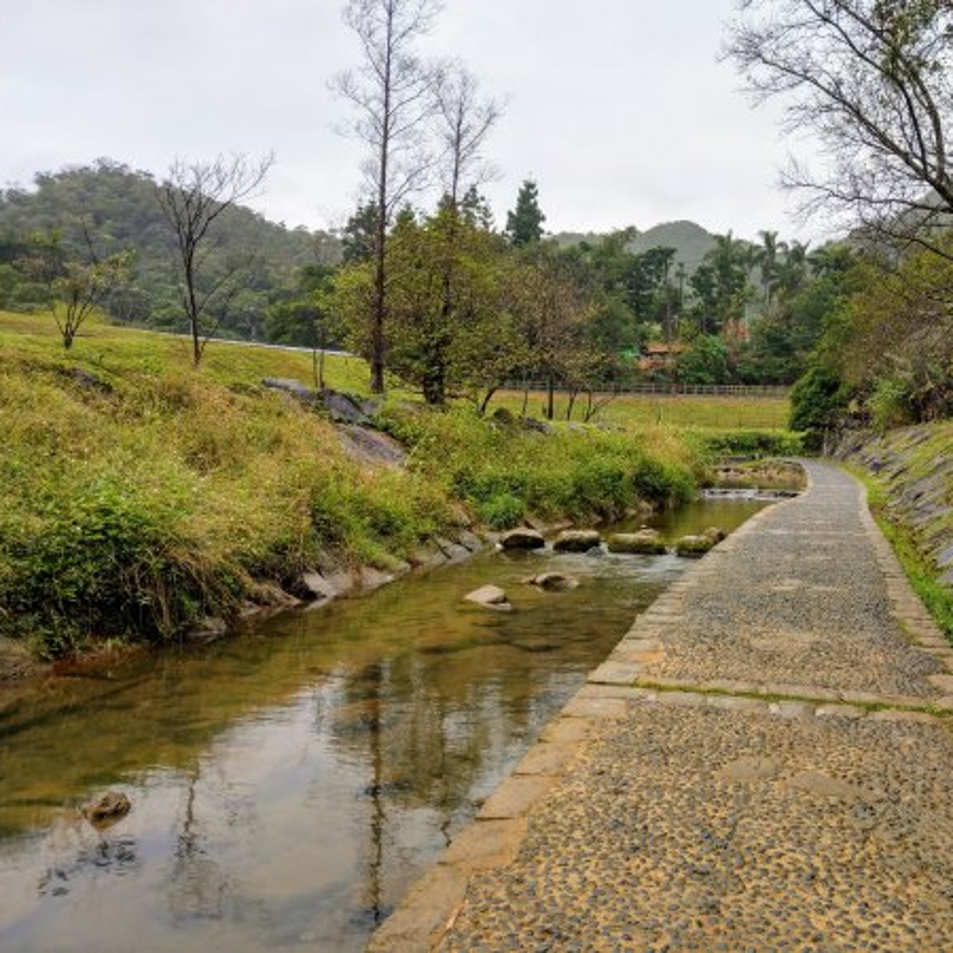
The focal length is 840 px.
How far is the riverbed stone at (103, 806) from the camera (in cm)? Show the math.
Edge pixels: (84, 819), (128, 795)
Real span ~ 23.7 cm
Apparent span = sqrt((128 - 84)**2 + (819 - 795)**2) = 50 px
Distance from the camera = focal length * real span / apparent span = 840 * 23.7 / 50 = 398.2 cm
